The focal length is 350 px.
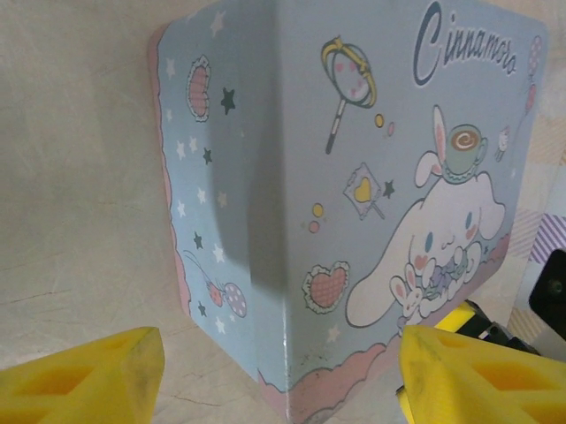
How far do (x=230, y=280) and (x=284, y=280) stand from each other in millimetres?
27

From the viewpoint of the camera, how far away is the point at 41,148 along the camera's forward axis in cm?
10.9

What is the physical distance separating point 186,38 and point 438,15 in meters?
0.071

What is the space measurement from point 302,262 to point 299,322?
0.017 metres

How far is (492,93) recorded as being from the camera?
134mm

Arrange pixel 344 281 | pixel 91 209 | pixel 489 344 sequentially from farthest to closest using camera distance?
pixel 91 209
pixel 344 281
pixel 489 344

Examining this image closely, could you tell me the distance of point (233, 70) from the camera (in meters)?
0.079

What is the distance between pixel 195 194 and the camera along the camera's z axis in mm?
111

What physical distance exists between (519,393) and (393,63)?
0.077 meters

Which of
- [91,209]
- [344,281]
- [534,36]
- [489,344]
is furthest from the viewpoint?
[534,36]

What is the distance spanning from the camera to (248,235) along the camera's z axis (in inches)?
3.53

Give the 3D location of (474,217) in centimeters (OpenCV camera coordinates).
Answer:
(8.7, 0.2, 15.2)

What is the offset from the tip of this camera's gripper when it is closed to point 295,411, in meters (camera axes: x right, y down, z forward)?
(0.004, 0.022, 0.007)

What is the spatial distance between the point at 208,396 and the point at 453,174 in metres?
0.155

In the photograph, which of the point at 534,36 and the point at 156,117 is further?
the point at 534,36

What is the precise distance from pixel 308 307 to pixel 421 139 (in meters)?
0.062

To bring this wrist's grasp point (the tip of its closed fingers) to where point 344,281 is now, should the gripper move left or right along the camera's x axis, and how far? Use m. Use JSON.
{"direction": "right", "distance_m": 0.018}

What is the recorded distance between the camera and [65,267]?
0.120 m

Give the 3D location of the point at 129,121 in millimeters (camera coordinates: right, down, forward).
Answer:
(-53, -33, 124)

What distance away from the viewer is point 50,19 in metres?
0.103

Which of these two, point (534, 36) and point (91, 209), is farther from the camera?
point (534, 36)

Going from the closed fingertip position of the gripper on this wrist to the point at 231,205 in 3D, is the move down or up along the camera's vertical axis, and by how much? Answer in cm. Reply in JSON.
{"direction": "up", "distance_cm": 3.7}

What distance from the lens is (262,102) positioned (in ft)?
0.240

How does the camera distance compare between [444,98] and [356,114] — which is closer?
[356,114]

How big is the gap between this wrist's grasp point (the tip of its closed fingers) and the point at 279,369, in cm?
0.8

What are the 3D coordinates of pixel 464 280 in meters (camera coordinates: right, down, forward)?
(0.089, 0.032, 0.164)

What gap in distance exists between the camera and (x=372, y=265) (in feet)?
0.349
